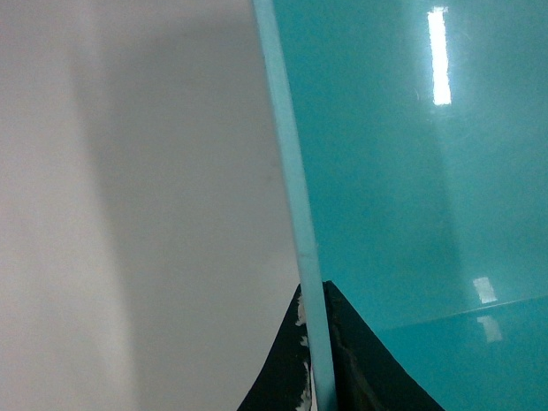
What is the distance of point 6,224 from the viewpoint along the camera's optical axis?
205mm

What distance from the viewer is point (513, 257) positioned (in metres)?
0.176

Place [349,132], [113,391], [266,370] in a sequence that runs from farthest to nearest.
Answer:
[113,391], [349,132], [266,370]

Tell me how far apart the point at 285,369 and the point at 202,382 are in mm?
172

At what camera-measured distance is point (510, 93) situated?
173mm

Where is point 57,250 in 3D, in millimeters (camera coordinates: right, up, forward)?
(-125, -26, 208)

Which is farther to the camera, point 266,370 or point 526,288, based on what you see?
point 526,288

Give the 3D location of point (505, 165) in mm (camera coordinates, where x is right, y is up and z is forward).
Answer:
(114, 20, 173)

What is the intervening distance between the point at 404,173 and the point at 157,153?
0.451ft

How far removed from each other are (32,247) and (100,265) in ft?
0.128

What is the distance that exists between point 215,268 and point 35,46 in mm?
163

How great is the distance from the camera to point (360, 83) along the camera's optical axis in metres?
0.167

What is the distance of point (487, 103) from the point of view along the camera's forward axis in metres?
0.172

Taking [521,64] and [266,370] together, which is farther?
[521,64]

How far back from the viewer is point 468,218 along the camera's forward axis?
0.566ft

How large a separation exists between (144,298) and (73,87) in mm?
129

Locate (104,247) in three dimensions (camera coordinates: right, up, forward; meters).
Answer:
(-0.099, -0.025, 0.209)

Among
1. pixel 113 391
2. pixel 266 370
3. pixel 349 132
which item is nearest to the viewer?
pixel 266 370

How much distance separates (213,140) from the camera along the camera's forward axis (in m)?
0.211

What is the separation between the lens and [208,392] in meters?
0.213

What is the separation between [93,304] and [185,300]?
53mm

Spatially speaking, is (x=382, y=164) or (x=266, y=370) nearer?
(x=266, y=370)

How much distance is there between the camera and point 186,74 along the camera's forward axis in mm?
210
